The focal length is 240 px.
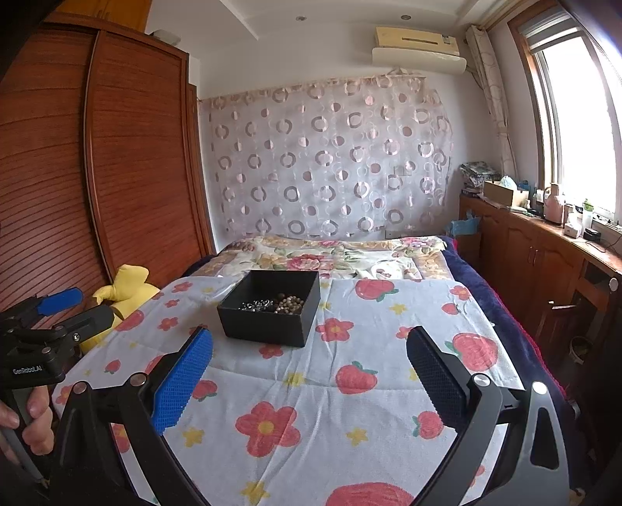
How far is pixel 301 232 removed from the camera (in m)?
2.299

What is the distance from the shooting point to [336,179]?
6.722 feet

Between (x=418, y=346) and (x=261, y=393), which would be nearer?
(x=418, y=346)

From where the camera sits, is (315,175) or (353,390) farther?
(315,175)

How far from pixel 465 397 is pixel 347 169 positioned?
214.7cm

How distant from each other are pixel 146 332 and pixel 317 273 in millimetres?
339

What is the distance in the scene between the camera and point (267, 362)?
29.4 cm

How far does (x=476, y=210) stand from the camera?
5.272 feet

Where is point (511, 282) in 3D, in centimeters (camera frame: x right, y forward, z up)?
(131.6, 114.6, -13.2)

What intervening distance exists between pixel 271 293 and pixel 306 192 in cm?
184.6

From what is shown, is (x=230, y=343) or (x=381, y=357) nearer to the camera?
(x=381, y=357)

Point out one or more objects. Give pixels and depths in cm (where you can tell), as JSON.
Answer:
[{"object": "yellow plush toy", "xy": [120, 295], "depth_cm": 61.0}, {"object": "cluttered wooden cabinet", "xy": [544, 241]}, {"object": "black open box", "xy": [271, 311]}]

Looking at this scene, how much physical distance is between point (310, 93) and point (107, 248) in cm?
197.5

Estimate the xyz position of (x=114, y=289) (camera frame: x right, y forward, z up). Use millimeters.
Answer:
(-643, 592, -87)

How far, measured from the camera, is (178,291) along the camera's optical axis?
50.5cm

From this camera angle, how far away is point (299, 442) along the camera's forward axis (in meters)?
0.184

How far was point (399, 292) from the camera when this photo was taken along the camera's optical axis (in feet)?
1.376

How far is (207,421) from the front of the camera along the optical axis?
204mm
